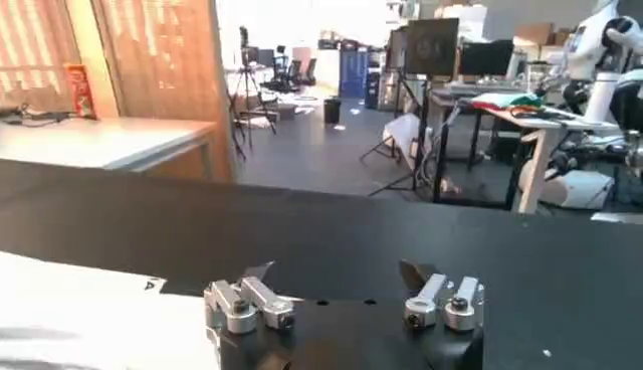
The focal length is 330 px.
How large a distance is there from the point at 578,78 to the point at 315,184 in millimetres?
2204

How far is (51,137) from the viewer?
1.064 m

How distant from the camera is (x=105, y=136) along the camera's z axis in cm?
106.8

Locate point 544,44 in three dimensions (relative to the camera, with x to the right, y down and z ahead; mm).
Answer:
(4616, -3024, 6776)

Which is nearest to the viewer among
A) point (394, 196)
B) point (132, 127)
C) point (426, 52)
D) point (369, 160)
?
point (132, 127)

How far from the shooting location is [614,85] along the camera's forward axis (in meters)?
1.299

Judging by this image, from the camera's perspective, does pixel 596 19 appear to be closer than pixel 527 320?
No

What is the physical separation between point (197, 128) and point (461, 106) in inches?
62.05

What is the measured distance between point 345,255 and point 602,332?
0.287 m

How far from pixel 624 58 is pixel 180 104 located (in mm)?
2845

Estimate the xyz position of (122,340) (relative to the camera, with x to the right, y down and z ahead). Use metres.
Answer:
(-0.187, 0.140, 0.301)

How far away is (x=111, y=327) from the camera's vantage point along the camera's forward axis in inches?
12.41

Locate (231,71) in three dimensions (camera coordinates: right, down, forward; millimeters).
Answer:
(-1409, -1795, 4995)

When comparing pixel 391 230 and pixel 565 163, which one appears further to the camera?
pixel 565 163

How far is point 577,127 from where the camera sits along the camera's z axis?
130.7cm

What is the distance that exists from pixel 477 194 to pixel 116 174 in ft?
8.844

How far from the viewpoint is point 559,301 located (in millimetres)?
372

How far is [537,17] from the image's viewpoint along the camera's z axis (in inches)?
259.80

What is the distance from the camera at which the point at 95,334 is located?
1.006 feet

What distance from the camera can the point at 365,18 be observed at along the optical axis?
22.152 ft

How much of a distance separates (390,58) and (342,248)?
9.806 ft

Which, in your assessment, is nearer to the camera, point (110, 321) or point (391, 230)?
point (110, 321)

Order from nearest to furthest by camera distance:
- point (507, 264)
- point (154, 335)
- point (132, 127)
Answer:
1. point (154, 335)
2. point (507, 264)
3. point (132, 127)
